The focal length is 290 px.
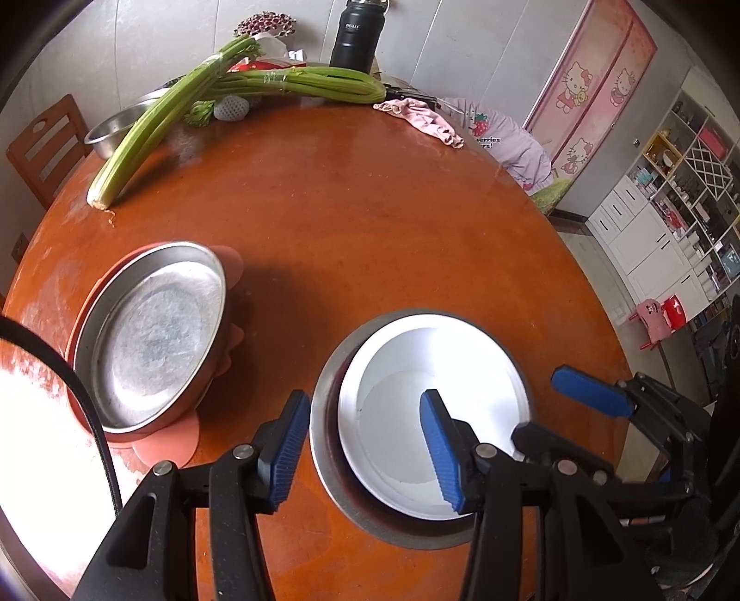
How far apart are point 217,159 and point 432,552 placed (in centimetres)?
47.0

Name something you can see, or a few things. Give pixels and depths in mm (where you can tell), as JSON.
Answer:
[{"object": "steel bowl", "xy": [324, 416], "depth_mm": 133}, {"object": "white bowl", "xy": [397, 420]}, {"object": "round table", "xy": [370, 231], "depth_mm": 272}]

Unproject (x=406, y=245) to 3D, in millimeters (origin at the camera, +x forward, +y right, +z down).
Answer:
(273, 39, -77)

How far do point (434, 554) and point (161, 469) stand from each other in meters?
0.177

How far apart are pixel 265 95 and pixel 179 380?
1.642ft

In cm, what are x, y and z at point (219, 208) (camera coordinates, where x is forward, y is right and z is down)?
(24.9, -15.3, -11.9)

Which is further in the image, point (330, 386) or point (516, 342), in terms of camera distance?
point (516, 342)

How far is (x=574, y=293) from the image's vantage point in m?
0.314

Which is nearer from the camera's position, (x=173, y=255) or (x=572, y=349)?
(x=173, y=255)

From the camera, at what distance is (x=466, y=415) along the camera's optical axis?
156mm

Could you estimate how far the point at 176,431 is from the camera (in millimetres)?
121

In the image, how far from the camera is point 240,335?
161mm

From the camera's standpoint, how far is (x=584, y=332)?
282 millimetres

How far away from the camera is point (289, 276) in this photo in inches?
8.90

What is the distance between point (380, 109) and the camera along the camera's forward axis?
462 millimetres

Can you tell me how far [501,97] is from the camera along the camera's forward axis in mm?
963

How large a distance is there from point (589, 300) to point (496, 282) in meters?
0.191

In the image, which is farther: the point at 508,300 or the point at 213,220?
the point at 508,300
